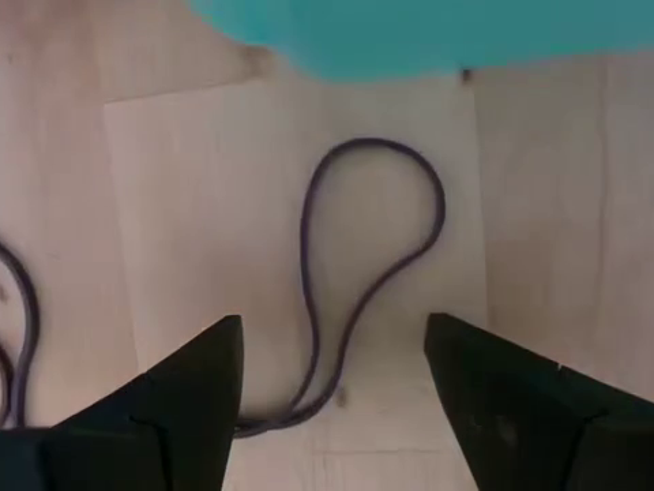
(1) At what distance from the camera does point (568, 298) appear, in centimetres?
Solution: 10.1 centimetres
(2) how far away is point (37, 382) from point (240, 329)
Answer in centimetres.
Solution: 6.4 centimetres
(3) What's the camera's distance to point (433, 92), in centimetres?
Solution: 9.9 centimetres
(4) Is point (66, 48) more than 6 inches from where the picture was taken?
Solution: no
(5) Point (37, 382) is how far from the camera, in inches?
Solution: 4.5 inches
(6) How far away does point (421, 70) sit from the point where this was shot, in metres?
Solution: 0.099 metres
